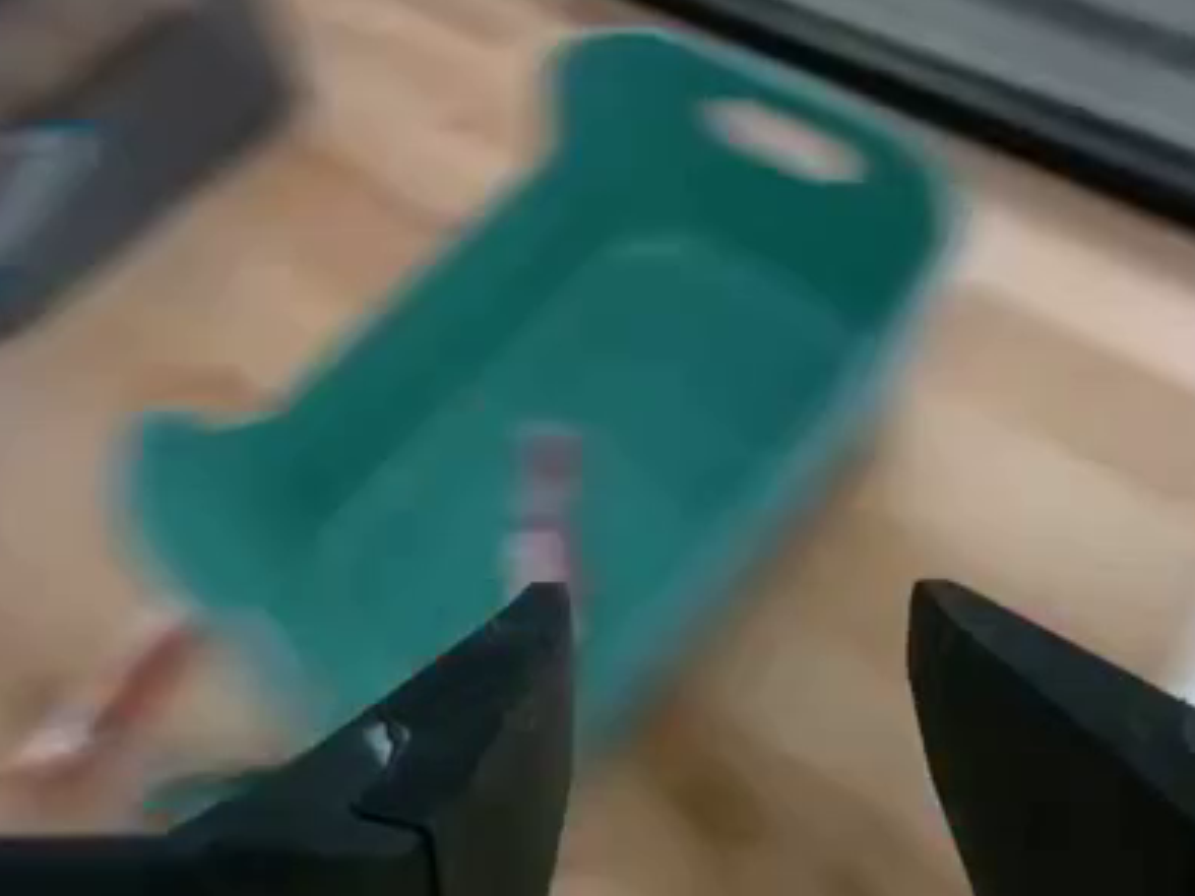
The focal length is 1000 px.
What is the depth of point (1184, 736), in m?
0.072
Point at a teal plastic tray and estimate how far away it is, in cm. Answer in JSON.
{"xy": [669, 303], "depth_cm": 33.9}
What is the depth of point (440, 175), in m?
0.394
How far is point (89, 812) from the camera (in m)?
0.285
